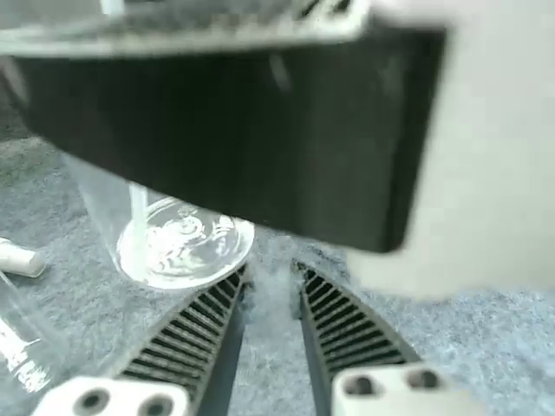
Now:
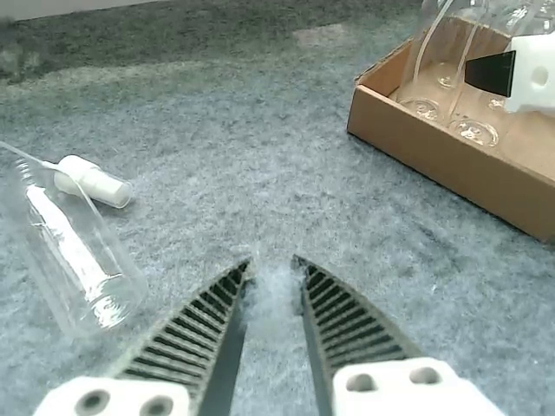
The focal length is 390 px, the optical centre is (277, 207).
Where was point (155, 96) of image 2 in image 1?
[61, 164]
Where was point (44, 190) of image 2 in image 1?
out of view
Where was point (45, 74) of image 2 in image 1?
out of view
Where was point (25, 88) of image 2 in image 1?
out of view
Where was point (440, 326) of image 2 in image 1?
hidden
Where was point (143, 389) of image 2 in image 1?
on the gripper
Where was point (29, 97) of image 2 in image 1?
out of view
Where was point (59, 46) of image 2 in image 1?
out of view
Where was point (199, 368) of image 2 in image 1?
on the gripper
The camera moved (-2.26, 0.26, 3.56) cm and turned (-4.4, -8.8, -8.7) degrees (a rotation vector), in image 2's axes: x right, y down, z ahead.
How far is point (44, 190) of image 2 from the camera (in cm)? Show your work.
In image 1: out of view, so can't triangulate
Estimated depth ≈ 24.8 cm
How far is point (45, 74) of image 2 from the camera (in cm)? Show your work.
In image 1: out of view, so can't triangulate
Estimated depth ≈ 32.0 cm
